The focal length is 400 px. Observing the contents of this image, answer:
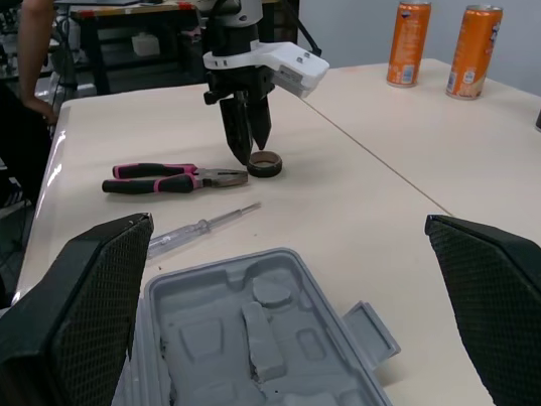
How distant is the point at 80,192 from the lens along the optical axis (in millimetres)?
426

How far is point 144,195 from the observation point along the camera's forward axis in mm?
417

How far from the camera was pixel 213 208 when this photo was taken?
1.311 ft

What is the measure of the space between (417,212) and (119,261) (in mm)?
357

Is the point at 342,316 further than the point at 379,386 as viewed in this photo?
Yes

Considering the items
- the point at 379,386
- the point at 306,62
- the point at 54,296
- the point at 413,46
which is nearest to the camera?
the point at 54,296

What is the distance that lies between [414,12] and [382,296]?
0.56 m

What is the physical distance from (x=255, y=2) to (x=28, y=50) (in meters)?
0.78

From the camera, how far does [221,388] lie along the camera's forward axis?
0.766 feet

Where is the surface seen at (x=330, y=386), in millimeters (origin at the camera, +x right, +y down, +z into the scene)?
(34, 105, 231)

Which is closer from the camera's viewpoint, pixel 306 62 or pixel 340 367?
pixel 340 367

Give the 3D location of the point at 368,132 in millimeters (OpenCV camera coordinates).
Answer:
(135, -98, 549)

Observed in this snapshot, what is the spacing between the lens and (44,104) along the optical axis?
0.94 m

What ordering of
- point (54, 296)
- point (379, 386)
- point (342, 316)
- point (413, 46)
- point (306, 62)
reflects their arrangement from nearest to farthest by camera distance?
point (54, 296) → point (379, 386) → point (342, 316) → point (306, 62) → point (413, 46)

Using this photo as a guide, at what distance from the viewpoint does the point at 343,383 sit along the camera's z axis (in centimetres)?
23.1

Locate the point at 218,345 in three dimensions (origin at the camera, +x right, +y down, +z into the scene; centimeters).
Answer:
(-3.4, 9.2, 25.8)

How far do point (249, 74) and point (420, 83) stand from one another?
1.603ft

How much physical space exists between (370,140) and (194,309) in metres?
0.35

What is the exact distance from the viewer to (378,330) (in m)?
0.24

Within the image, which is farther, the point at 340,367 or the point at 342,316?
the point at 342,316

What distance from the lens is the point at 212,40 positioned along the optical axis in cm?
35.3

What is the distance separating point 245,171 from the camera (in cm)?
43.4

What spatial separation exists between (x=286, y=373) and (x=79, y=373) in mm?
196
